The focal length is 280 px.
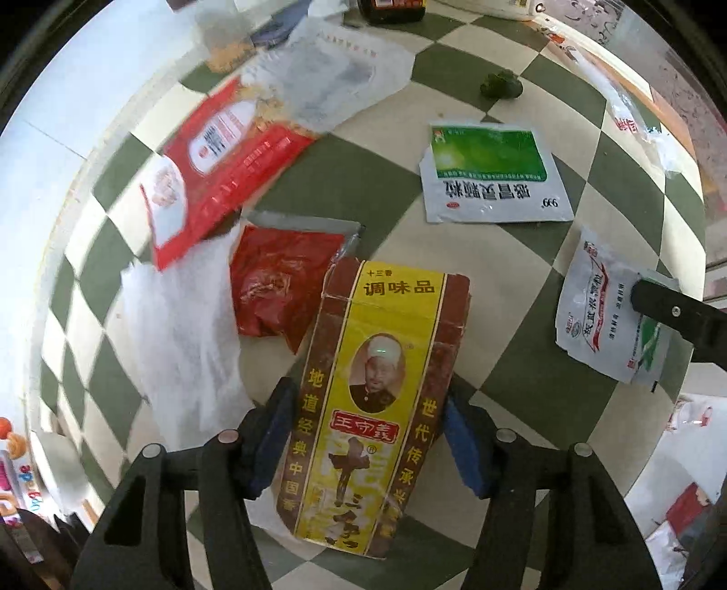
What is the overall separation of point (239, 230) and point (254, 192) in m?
0.026

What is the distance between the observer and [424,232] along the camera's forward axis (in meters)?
0.124

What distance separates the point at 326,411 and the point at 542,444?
0.336 ft

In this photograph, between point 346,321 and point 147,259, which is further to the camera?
point 147,259

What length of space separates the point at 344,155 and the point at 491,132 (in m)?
0.087

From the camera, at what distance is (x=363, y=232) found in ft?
0.420

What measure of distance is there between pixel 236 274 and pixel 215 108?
6.31 inches

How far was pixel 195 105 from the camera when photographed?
0.168 meters

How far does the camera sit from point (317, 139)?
142mm

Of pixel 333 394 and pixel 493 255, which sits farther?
pixel 493 255

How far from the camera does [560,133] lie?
0.118 m

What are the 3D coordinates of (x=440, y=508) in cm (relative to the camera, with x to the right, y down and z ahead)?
(3.5, 9.4, 10.3)

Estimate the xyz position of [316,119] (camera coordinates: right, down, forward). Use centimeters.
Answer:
(-3.2, -11.9, 14.2)

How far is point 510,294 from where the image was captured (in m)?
0.113

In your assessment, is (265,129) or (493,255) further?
(265,129)

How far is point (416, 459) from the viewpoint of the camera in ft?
0.272

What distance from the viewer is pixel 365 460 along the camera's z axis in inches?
3.31

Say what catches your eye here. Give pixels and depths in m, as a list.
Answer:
- red packet [282,285]: 0.123 m
